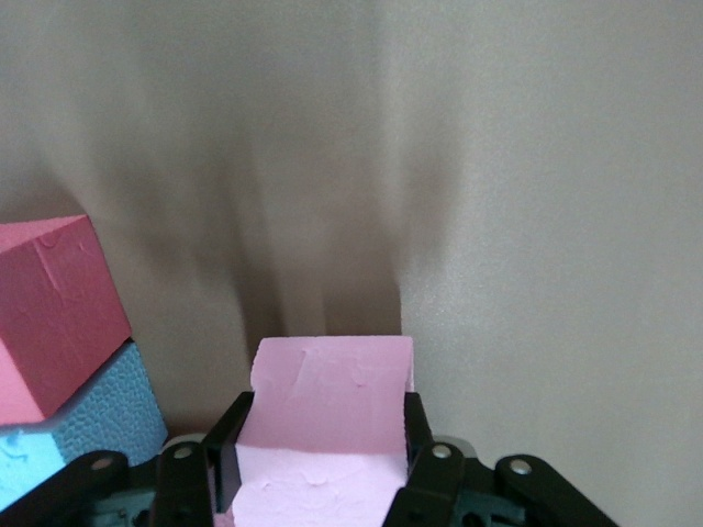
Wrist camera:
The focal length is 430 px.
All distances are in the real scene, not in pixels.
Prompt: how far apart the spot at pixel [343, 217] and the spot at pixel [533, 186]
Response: 7.6 centimetres

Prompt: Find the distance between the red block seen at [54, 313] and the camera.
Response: 15.6 centimetres

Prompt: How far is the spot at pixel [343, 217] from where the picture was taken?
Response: 17.4 centimetres

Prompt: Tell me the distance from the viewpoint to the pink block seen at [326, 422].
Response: 13.9 centimetres

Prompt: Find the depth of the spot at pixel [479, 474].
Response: 11.1 centimetres

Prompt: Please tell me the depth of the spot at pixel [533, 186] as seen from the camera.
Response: 16.7 centimetres

